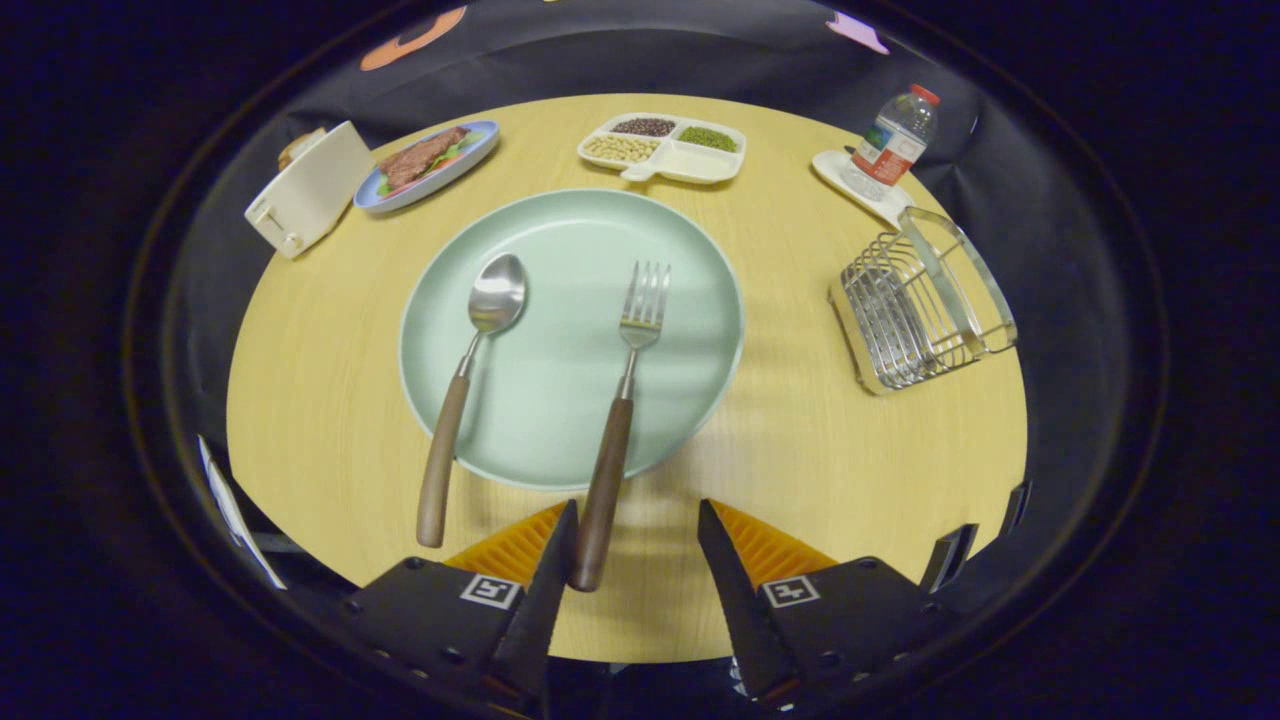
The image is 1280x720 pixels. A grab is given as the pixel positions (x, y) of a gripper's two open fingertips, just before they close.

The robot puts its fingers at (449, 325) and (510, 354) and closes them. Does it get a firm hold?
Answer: No

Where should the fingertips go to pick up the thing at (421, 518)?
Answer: [[434, 402], [509, 415]]

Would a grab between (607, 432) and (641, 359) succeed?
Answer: No

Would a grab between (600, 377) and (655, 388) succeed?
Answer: Yes

